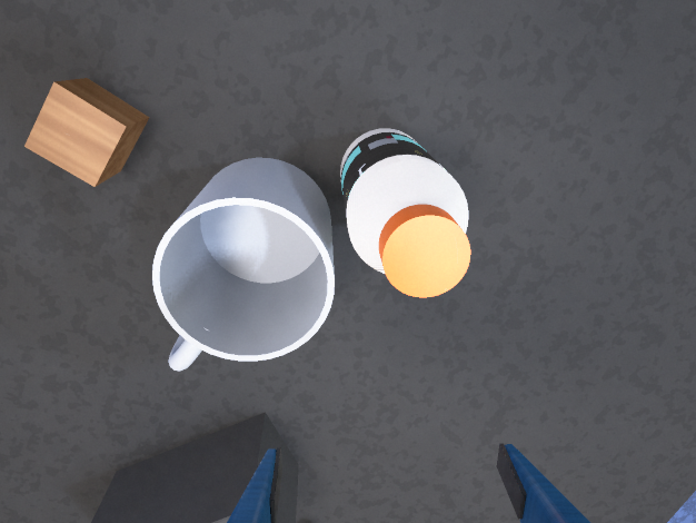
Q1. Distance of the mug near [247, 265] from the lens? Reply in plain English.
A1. Depth: 11.9in.

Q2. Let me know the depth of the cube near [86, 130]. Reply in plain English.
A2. Its depth is about 9.4in.

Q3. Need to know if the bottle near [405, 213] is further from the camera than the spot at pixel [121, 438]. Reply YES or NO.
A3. NO.

